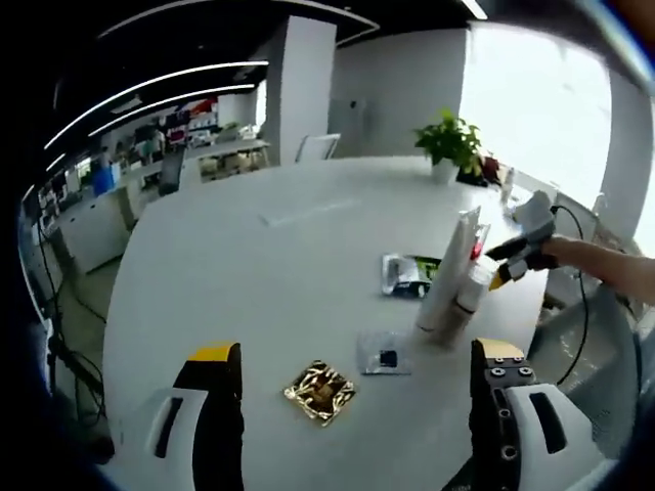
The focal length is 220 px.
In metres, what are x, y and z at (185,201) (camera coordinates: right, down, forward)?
(-0.629, -0.196, 0.642)

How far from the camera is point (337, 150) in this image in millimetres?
3181

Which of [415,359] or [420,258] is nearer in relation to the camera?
[415,359]

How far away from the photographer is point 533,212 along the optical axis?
243 millimetres

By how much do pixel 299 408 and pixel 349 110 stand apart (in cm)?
337.5

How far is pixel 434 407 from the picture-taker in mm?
185

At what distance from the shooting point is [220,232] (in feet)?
1.515

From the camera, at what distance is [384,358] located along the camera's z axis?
0.790ft

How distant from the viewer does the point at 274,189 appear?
71.9cm

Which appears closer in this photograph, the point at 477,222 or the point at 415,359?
the point at 477,222

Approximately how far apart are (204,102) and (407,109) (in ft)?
16.401

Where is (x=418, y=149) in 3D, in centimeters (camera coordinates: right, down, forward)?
(82.8, -123.1, 232.3)

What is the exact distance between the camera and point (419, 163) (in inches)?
53.34

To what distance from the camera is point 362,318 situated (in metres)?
0.295

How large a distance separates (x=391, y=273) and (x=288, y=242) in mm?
219

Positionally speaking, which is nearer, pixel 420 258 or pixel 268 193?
pixel 420 258

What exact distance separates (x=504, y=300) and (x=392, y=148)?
104.87 inches
